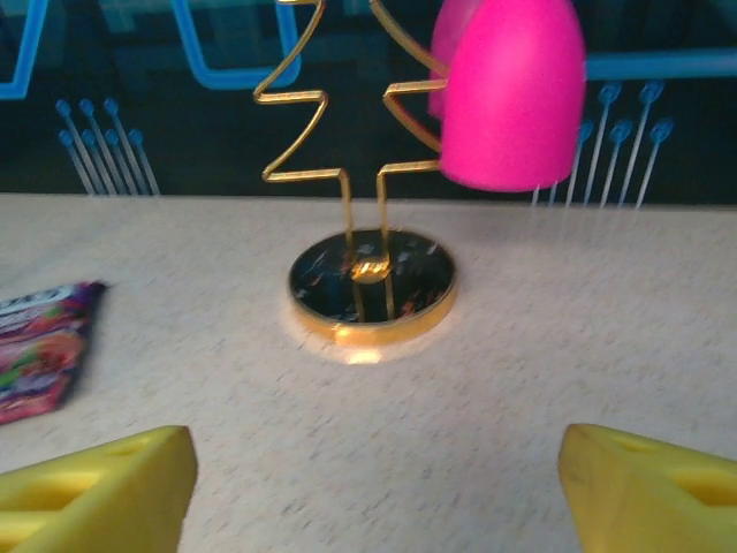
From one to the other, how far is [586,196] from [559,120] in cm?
29.6

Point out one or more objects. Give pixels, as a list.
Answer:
- gold curly wire stand [371,282]

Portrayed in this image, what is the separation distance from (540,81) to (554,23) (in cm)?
2.8

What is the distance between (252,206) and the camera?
22.71 inches

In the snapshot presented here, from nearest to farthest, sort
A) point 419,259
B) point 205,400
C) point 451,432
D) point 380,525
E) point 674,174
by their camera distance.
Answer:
point 380,525 < point 451,432 < point 205,400 < point 419,259 < point 674,174

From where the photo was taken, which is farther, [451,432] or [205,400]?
[205,400]

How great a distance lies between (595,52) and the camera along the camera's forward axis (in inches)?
16.57

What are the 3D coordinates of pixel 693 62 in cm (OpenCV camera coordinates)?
(29.6, -19.9, 40.8)

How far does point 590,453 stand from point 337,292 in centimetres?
32.0

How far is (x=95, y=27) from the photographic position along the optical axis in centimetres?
50.5

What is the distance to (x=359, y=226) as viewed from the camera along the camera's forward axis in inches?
20.25

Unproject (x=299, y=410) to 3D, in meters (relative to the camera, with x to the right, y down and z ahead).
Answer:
(-0.050, 0.093, 0.323)

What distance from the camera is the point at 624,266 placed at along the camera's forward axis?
0.417m

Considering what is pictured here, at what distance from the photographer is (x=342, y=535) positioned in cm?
25.4

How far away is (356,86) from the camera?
0.487m

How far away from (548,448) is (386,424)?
105 millimetres

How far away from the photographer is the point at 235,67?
49.9cm

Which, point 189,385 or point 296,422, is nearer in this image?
point 296,422
